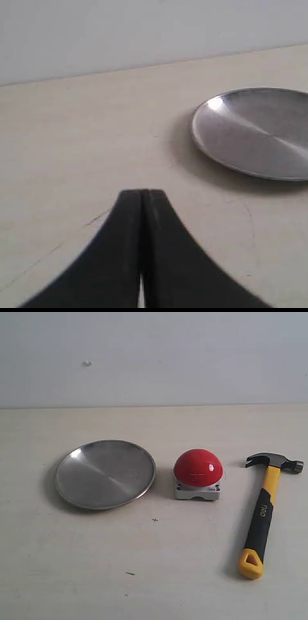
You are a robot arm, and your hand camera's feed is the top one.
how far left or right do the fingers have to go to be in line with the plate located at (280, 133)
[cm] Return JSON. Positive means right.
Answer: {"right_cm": 16.9}
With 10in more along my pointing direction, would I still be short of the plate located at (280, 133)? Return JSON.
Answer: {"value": true}
